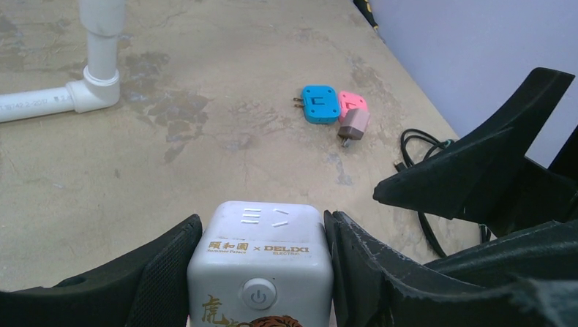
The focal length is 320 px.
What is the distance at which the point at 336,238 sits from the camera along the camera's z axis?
0.415 feet

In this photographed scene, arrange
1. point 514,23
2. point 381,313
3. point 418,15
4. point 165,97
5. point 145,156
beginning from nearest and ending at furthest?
point 381,313, point 145,156, point 165,97, point 514,23, point 418,15

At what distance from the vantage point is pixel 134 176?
34.0 cm

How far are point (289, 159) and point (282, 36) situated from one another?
0.261 metres

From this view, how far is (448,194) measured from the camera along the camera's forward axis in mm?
192

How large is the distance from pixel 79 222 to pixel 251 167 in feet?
0.648

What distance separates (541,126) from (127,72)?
424 millimetres

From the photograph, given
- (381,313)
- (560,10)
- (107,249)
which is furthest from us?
(560,10)

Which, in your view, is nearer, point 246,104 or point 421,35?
point 246,104

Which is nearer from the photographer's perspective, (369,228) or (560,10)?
(369,228)

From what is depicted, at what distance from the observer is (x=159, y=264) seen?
89 mm

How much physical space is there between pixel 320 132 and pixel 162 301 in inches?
16.75

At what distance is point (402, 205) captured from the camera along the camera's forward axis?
7.70 inches

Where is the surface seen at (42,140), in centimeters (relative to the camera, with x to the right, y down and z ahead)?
(-25.4, -2.4, 31.7)

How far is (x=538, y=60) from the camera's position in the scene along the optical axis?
1.896 ft

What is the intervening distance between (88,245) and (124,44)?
27.0 centimetres

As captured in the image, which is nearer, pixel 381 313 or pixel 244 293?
pixel 381 313

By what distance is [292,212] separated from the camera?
0.499ft

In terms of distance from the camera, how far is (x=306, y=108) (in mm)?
493

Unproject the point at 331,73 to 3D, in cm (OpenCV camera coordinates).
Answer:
(7.8, -16.7, 58.4)

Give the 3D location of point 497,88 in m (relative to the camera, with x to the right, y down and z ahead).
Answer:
(0.425, -0.154, 0.641)

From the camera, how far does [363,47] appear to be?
2.231 ft

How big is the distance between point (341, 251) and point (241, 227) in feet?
0.145
